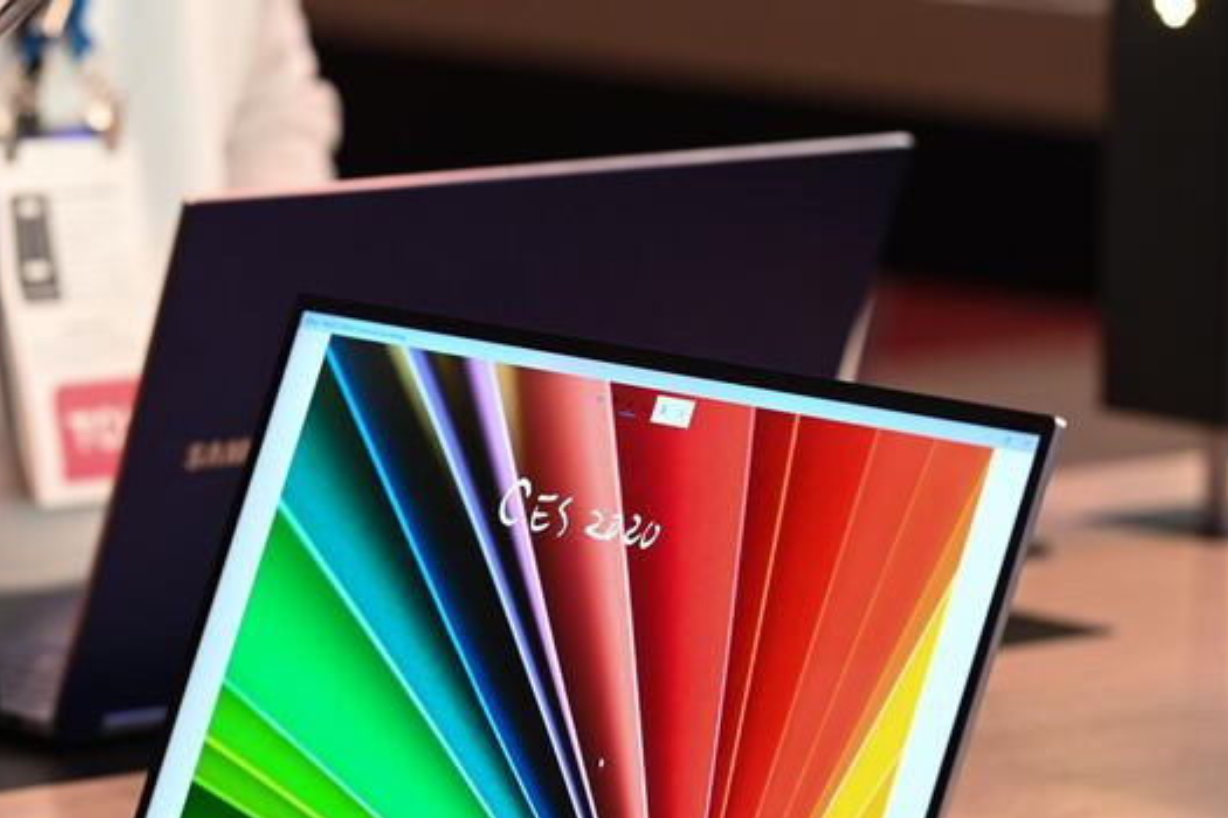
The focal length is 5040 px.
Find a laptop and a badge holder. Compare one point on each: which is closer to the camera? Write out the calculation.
Laptop: pixel (433, 255), depth ~ 183.7 cm
Badge holder: pixel (69, 283), depth ~ 228.3 cm
Depths: 183.7 < 228.3
Answer: laptop
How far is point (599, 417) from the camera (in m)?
1.513
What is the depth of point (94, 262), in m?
2.294
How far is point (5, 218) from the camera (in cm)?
225.5
